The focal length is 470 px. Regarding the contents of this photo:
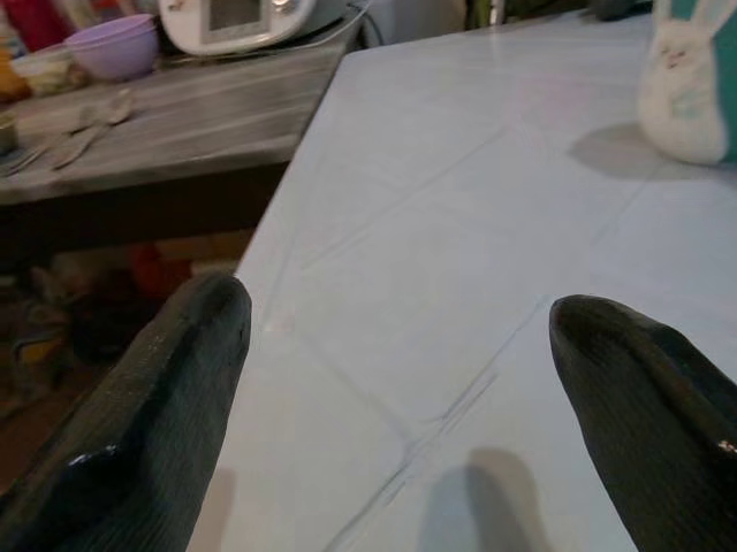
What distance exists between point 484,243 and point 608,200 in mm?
70

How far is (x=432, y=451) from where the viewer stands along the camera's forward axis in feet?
0.47

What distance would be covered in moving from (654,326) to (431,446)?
0.277ft

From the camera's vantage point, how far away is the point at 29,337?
1058 millimetres

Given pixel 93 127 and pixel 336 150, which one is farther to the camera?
pixel 93 127

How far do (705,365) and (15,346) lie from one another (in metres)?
1.30

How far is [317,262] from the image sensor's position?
239mm

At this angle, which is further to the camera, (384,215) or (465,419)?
(384,215)

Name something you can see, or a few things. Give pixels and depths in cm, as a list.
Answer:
- mug [691,81]: 21.9 cm

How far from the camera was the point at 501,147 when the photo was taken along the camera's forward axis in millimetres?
311

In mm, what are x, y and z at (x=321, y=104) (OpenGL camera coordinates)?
(-54, 173, -479)

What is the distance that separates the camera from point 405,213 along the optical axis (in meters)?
0.26

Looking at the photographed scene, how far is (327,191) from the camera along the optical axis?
1.004 feet

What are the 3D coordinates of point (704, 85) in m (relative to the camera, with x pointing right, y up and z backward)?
(0.153, 0.087, -0.216)

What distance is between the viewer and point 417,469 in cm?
13.8

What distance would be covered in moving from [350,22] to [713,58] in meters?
0.72

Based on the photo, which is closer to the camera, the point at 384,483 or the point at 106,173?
the point at 384,483

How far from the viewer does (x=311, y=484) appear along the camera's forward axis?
0.459ft
